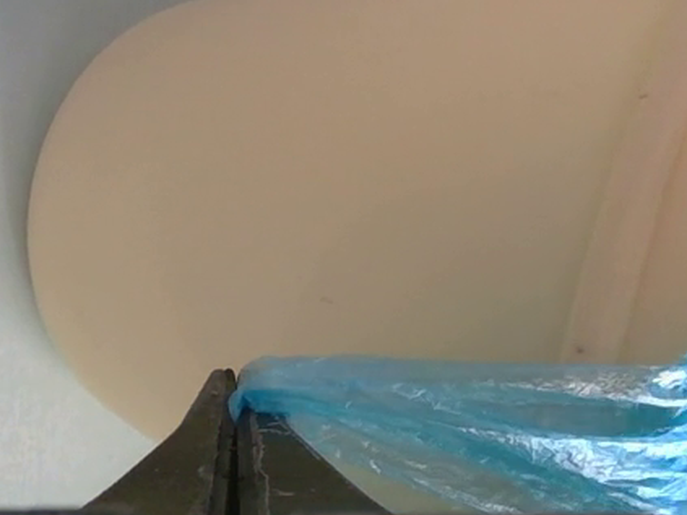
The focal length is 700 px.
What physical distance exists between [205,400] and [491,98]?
0.286 ft

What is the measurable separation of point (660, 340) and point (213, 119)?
12.9 cm

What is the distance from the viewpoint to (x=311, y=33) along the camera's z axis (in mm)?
196

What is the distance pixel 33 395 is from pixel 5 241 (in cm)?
7.3

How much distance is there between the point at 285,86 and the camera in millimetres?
189

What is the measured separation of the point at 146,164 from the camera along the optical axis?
215 mm

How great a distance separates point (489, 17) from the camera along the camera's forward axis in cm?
16.7

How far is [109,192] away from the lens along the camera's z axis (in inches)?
8.89

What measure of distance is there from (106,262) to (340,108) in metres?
0.103

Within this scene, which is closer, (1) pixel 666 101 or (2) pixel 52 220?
(1) pixel 666 101

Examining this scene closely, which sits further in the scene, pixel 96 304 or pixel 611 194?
pixel 96 304

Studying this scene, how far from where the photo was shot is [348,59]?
0.594ft

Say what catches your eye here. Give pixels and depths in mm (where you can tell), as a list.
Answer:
- film (527, 421)
- bin (362, 186): 166 mm

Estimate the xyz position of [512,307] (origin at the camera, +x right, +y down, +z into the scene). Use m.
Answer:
(0.032, 0.010, 0.143)

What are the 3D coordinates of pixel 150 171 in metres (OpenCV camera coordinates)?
(-0.061, -0.027, 0.213)

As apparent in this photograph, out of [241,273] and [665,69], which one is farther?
[241,273]

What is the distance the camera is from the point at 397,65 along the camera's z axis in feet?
0.564

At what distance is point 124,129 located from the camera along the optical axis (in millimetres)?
228
